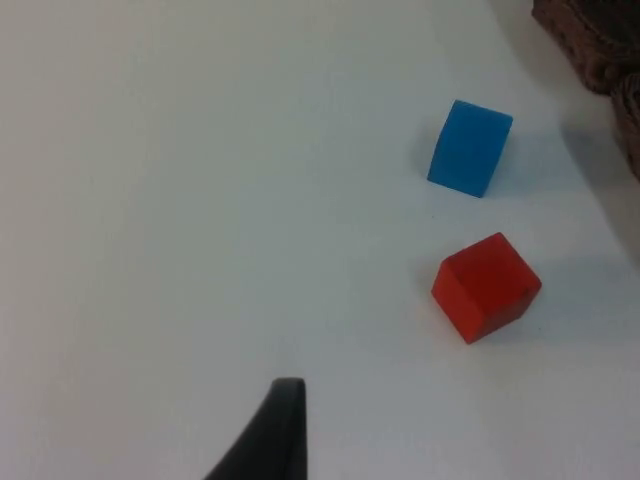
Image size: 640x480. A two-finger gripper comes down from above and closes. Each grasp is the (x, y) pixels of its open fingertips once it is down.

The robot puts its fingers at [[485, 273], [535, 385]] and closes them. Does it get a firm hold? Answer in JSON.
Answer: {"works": false, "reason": "finger_hits_object"}

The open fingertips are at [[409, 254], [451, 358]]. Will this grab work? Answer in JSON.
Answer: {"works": false, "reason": "slips"}

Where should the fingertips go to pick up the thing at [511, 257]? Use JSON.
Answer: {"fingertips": [[457, 247], [494, 352]]}

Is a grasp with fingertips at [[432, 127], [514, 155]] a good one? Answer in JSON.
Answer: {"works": true}

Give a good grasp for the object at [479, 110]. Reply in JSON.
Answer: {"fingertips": [[427, 140], [510, 166]]}

